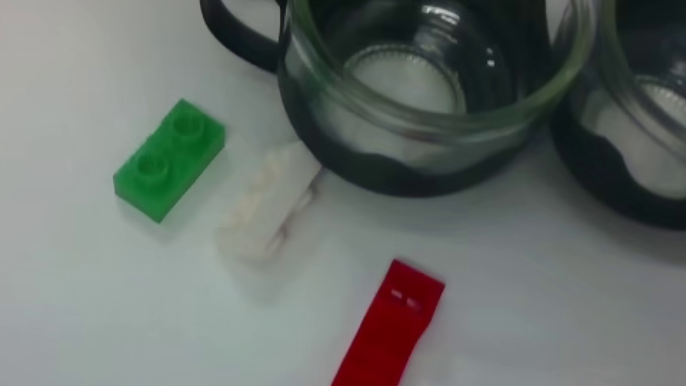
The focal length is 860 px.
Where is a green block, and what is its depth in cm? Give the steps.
Position in the image: (159, 175)
Edge pixels: (133, 204), (206, 116)
Size in pixels = √((206 - 133)² + (204 - 116)²) = 114 px
True size ≈ 3.2 cm
Distance = focal length × true size / size in pixels = 860 × 3.2 / 114 = 24.1 cm
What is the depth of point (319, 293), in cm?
23.9
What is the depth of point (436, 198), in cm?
25.1
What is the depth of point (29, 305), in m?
0.233
